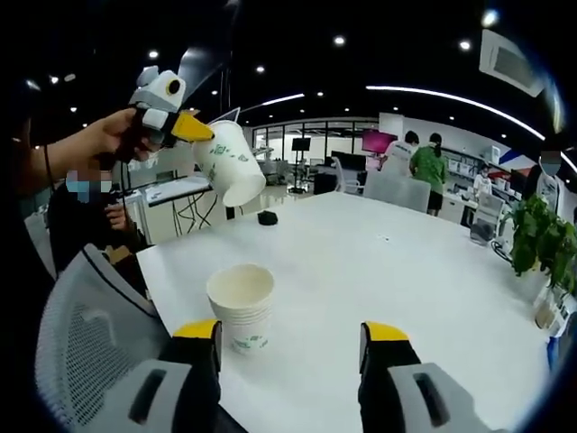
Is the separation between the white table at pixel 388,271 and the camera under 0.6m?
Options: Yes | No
Yes
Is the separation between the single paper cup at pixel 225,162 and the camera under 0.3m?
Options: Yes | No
Yes
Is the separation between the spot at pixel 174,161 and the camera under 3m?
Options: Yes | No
No
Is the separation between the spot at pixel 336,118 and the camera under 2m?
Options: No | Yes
No
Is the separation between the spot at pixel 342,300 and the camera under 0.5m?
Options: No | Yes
Yes
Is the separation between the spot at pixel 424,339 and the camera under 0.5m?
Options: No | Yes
Yes
